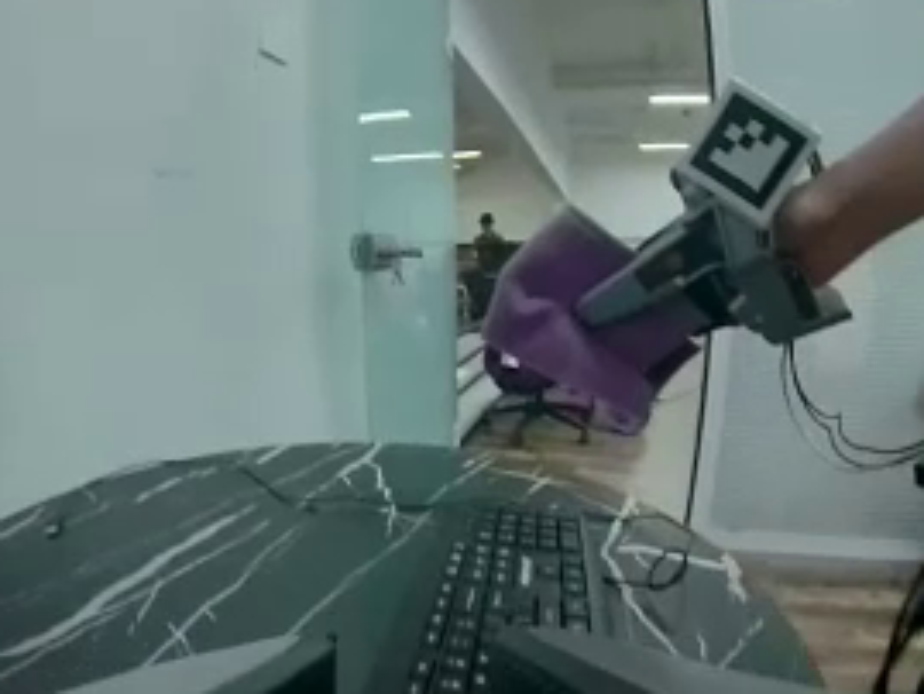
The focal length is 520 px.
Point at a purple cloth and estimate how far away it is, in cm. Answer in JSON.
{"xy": [623, 362], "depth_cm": 37.0}
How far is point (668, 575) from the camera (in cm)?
41.5
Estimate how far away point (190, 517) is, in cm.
54.2
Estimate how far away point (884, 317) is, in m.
1.382
